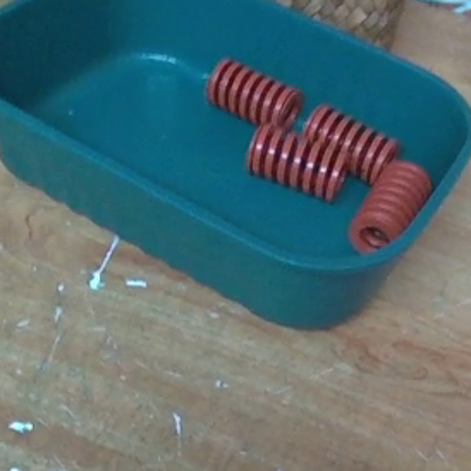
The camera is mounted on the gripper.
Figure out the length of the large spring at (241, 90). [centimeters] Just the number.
5.5

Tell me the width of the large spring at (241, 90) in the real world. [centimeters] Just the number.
3.0

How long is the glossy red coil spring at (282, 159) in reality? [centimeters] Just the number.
5.2

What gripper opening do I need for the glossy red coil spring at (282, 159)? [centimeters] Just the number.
2.6

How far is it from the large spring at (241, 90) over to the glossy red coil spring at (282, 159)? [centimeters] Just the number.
6.3

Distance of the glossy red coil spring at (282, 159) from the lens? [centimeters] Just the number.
35.7

